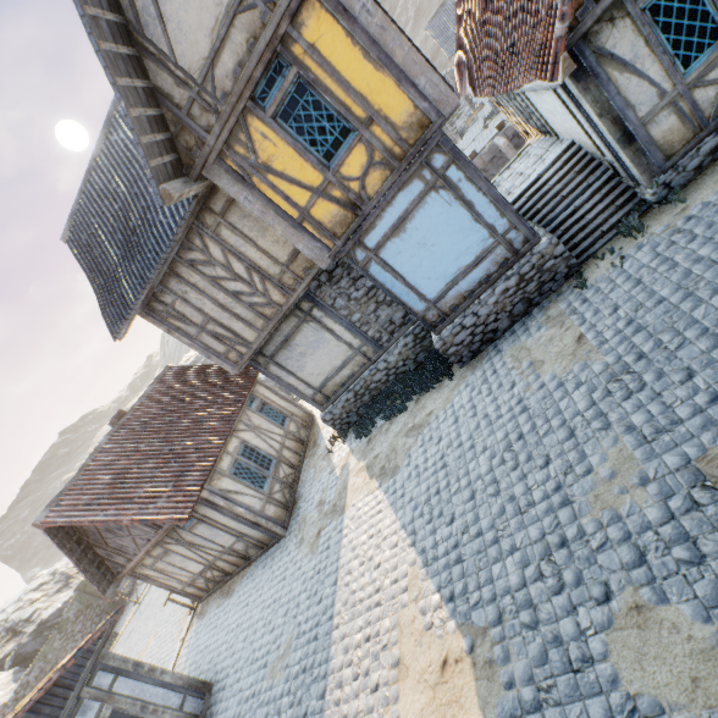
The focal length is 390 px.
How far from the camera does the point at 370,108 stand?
23.2 ft

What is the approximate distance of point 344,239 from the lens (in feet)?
27.3

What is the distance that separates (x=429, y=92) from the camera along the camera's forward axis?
6936mm

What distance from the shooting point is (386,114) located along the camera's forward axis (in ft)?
23.5

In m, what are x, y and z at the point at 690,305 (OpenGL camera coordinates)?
(4.81, 0.76, -5.54)

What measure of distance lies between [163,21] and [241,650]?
13.6 meters

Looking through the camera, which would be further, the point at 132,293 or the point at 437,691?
the point at 132,293

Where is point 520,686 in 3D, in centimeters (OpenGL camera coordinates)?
(190, -386, -441)

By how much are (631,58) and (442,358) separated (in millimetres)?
6555

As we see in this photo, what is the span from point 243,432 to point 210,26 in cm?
1079

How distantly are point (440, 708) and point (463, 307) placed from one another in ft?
23.4

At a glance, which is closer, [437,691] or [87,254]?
[437,691]

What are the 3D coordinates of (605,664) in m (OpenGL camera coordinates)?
(2.57, -3.20, -3.90)

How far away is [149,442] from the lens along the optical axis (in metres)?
13.2

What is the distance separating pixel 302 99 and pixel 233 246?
3648 millimetres

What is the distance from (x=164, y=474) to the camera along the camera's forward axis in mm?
11797

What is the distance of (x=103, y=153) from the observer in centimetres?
1038

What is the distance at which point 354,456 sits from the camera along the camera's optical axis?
11453 millimetres

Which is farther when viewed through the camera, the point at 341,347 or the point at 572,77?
the point at 341,347

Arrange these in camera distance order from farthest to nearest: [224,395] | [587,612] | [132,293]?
[224,395]
[132,293]
[587,612]

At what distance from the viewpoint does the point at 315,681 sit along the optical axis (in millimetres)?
7224

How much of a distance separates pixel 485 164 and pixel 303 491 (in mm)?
17745

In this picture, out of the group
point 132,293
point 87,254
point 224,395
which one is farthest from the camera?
point 224,395
